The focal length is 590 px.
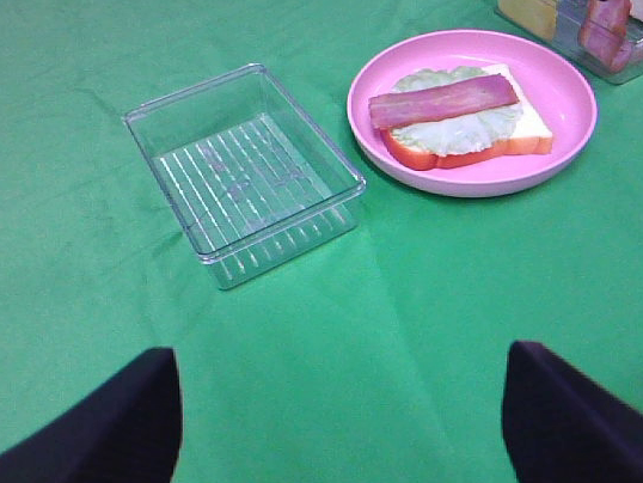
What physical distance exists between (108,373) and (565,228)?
348 millimetres

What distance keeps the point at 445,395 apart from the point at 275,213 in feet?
0.659

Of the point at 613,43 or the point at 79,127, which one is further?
the point at 79,127

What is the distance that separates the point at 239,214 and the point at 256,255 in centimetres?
6.6

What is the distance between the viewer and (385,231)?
463 mm

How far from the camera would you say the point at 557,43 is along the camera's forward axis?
594 millimetres

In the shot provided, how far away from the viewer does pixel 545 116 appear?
1.704 ft

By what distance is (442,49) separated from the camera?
1.888 ft

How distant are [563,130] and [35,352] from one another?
45.0 cm

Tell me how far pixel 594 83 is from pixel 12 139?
0.561 meters

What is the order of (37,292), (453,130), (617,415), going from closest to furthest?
(617,415) → (37,292) → (453,130)

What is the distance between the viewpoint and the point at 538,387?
102 millimetres

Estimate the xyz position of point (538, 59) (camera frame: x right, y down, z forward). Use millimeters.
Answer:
(203, -170, 546)

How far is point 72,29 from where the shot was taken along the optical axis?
27.85 inches

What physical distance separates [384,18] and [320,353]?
42.7 cm

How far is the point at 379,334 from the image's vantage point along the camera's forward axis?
1.329ft

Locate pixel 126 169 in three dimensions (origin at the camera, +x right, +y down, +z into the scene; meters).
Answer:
(-0.176, -0.065, 0.538)

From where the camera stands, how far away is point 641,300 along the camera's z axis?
0.404 m

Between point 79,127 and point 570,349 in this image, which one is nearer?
point 570,349

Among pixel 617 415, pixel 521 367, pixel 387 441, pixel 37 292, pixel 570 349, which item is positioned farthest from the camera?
pixel 37 292

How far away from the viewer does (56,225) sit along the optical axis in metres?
0.501

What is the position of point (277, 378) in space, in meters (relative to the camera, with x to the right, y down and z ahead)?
(-0.029, 0.090, 0.392)
